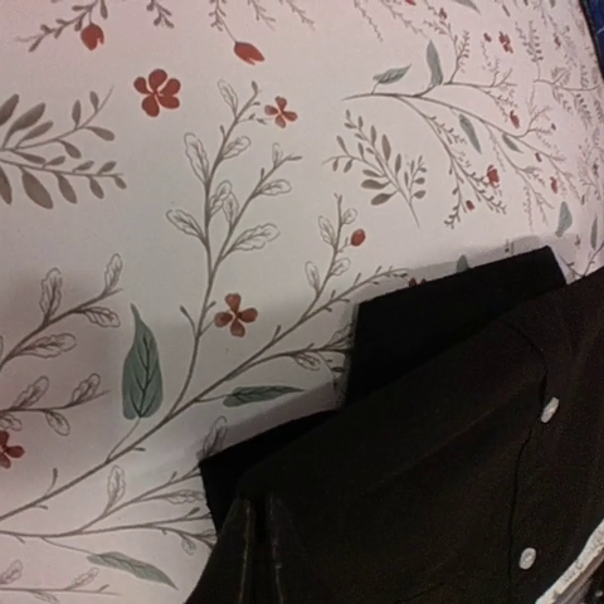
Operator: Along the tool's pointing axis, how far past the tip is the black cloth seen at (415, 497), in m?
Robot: 0.038m
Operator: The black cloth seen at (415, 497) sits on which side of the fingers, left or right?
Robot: Right
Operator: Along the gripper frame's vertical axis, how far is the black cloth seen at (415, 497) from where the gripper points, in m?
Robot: Down: 0.048m
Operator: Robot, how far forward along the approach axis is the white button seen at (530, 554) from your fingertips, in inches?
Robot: 1.7in
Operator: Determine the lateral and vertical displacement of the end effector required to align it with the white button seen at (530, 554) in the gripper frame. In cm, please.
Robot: Right: 16.1cm and down: 13.2cm
